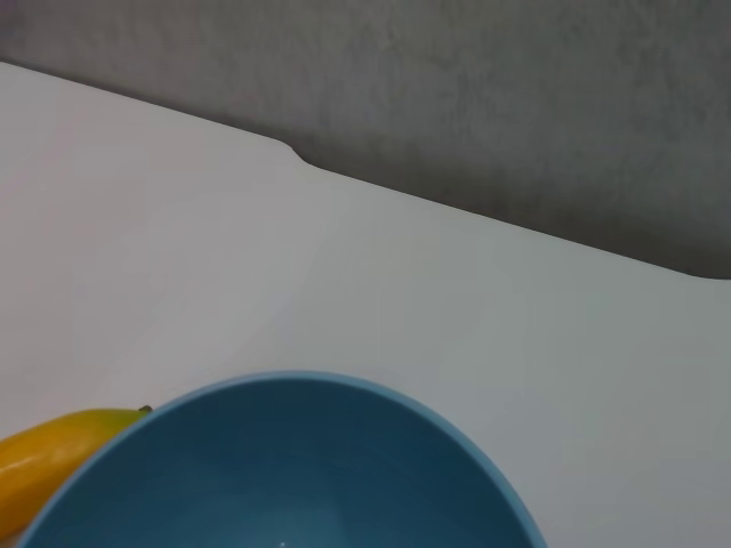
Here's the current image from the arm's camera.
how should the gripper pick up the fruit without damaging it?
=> Close slowly around its middle with light force so the skin doesn't bruise.
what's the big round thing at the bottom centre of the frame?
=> It's a bowl, cut off by the bottom edge of the picture.
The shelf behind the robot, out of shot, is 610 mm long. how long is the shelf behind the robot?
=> 610 mm
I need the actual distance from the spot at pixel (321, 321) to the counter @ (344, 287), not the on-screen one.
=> 3.8 cm
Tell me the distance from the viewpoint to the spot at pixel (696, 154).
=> 47.0 cm
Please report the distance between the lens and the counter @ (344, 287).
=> 46.3 cm
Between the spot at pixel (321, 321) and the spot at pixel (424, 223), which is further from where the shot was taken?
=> the spot at pixel (424, 223)
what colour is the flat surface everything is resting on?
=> It's white, looking a bit grey in this light.
